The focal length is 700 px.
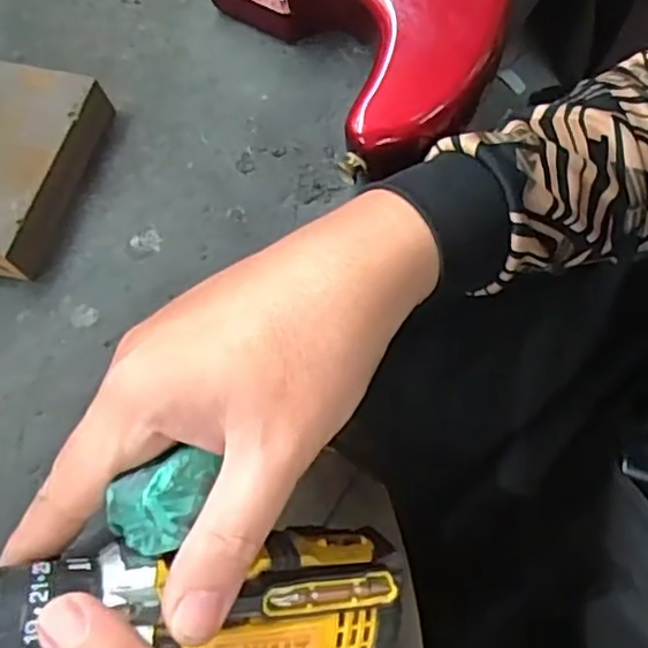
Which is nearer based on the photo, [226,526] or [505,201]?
[226,526]

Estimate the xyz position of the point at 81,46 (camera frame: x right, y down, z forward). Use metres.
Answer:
(-0.132, -0.156, 0.400)

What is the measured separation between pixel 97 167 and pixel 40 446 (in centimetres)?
13.7

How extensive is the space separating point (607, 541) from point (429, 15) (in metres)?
0.31

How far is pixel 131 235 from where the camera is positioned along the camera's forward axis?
352 mm

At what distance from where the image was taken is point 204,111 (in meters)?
0.37

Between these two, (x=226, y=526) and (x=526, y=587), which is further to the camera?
(x=526, y=587)

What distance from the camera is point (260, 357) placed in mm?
245

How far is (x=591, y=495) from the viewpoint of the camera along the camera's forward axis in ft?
1.38

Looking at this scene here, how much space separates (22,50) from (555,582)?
0.45m

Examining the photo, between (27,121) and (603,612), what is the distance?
396 mm

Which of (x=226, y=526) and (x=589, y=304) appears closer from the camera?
(x=226, y=526)

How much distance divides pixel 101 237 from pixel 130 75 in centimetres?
9.7

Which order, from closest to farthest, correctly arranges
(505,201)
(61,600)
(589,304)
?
(61,600), (505,201), (589,304)

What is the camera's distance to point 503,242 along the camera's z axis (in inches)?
11.27

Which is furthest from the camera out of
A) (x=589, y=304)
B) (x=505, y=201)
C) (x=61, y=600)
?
(x=589, y=304)

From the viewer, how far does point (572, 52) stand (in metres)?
1.15

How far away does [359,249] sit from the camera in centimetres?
25.6

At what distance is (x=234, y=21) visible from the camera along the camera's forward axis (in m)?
0.39

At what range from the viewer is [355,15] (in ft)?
1.17

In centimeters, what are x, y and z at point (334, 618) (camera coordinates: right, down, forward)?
(0.7, 10.8, 27.9)

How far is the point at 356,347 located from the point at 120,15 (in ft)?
0.88

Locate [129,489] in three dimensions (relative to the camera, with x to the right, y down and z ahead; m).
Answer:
(-0.062, 0.053, 0.256)
